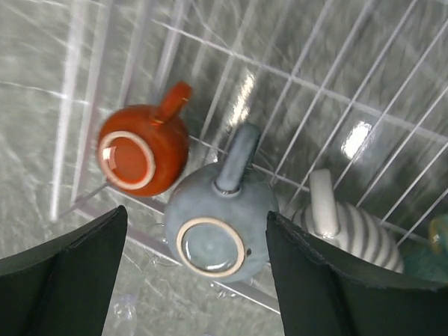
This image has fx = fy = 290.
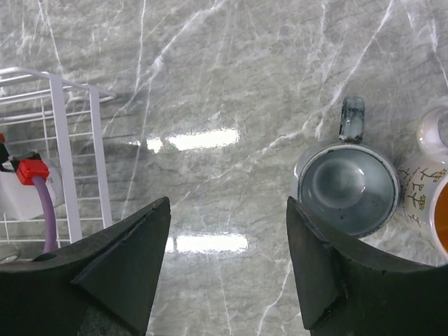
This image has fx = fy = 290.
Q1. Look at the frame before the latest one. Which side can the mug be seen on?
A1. left

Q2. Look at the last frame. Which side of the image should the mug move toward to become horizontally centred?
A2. left

